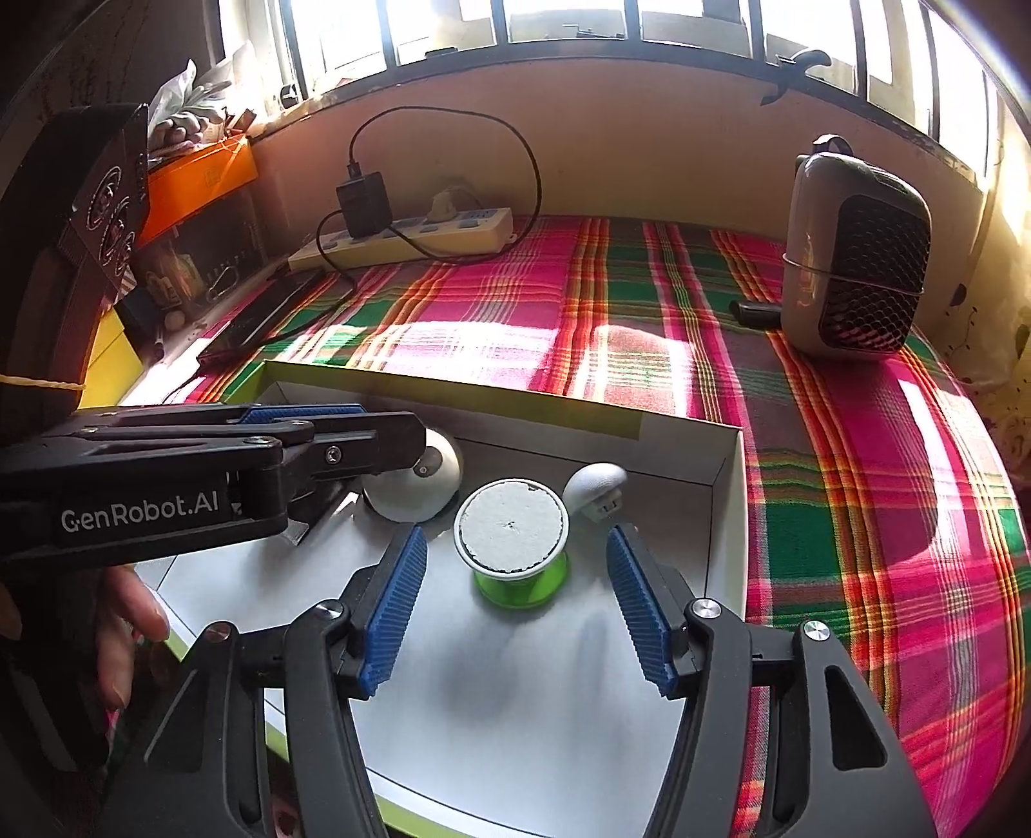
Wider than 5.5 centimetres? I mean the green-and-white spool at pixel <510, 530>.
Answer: No
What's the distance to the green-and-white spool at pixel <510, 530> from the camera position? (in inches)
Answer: 4.4 inches
